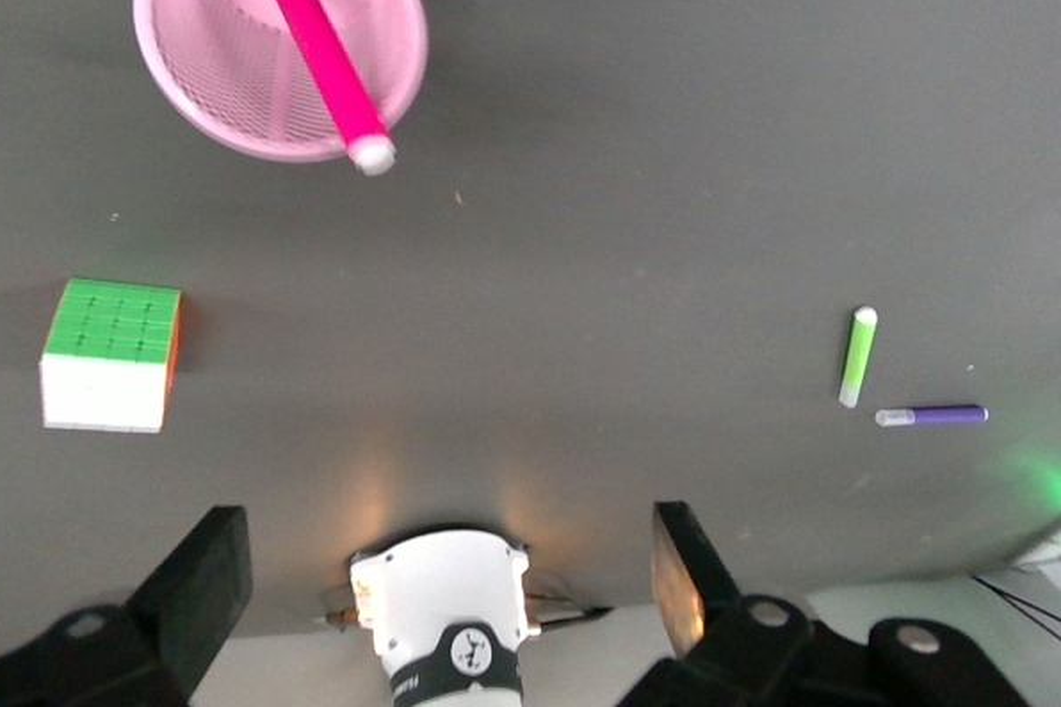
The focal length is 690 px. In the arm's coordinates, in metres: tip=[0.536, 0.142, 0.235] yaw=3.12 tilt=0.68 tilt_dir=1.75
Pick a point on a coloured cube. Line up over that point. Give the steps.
Coloured cube: at (109, 355)
Spot straight below the gripper: (391, 74)
Gap right in the image ≈ -0.169 m
Gap up in the image ≈ -0.120 m
Image right, in the arm's axes = (cos(yaw), sin(yaw)) = (cos(3.12), sin(3.12)) = (-1.000, 0.022)
Image up, in the arm's axes = (-sin(yaw), cos(yaw)) = (-0.022, -1.000)
Move = gap right * image right + gap up * image up = -0.169 * (-1.000, 0.022) + (-0.120) * (-0.022, -1.000) = (0.172, 0.116) m
Goal = tip + move = (0.536, 0.142) + (0.172, 0.116) = (0.708, 0.258) m
Length of the move = sqrt(0.172^2 + 0.116^2) = 0.207 m
Already lined up (within 0.02 m)? 0.207 >= 0.02, so no
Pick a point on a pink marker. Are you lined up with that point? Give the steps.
Pink marker: at (355, 114)
Spot straight below the gripper: (391, 74)
Gap right in the image ≈ -0.014 m
Gap up in the image ≈ 0.040 m (measured parallel to the ground, though from here the point appears below the landing spot)
Image right, in the arm's axes = (cos(yaw), sin(yaw)) = (cos(3.12), sin(3.12)) = (-1.000, 0.022)
Image up, in the arm's axes = (-sin(yaw), cos(yaw)) = (-0.022, -1.000)
Move = gap right * image right + gap up * image up = -0.014 * (-1.000, 0.022) + 0.040 * (-0.022, -1.000) = (0.013, -0.040) m
Goal = tip + move = (0.536, 0.142) + (0.013, -0.040) = (0.549, 0.102) m
Length of the move = sqrt(0.013^2 + (-0.040)^2) = 0.042 m
Lined up (within 0.02 m)? 0.042 >= 0.02, so no
